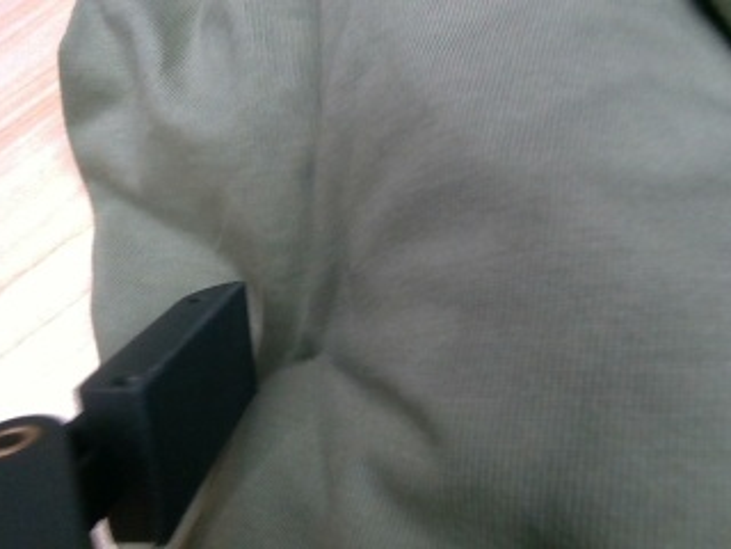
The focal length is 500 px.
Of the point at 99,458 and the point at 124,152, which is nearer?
the point at 99,458

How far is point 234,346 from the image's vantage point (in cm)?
8.9

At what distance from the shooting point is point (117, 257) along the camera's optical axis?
0.113m

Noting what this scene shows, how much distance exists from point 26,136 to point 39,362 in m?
0.064

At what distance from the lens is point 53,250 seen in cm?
12.9

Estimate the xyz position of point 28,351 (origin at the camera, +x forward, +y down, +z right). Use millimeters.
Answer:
(121, 18, -77)

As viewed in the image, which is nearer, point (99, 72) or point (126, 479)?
point (126, 479)

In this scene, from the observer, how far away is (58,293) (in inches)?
4.94

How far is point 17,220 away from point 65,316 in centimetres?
3.1

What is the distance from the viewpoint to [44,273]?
12.7 cm

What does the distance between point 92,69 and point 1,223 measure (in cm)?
4.7

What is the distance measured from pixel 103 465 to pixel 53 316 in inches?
2.70

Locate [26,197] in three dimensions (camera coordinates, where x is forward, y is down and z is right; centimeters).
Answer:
(13.5, -2.0, -8.7)

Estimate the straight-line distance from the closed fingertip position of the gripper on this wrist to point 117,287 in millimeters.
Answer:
73

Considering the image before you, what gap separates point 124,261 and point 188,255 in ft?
0.046

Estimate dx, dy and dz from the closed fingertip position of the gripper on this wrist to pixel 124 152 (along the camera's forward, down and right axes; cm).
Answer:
(0.5, -3.5, -7.4)

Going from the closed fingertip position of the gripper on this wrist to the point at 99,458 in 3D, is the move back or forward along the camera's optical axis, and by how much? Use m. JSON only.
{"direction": "back", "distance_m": 0.044}

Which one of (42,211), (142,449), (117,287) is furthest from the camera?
(42,211)

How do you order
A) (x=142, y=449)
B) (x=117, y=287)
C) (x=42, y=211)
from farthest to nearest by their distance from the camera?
(x=42, y=211), (x=117, y=287), (x=142, y=449)

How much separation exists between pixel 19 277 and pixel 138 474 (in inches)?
3.27

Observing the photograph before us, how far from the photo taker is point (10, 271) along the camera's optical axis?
0.128m

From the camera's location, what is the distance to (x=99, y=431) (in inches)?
2.68

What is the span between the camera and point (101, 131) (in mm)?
119

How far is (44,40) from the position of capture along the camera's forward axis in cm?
15.4

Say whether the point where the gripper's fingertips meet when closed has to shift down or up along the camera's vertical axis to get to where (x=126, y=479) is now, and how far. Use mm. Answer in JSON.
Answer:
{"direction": "down", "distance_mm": 20}

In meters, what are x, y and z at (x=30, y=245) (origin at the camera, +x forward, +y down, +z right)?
(0.130, -0.007, -0.082)
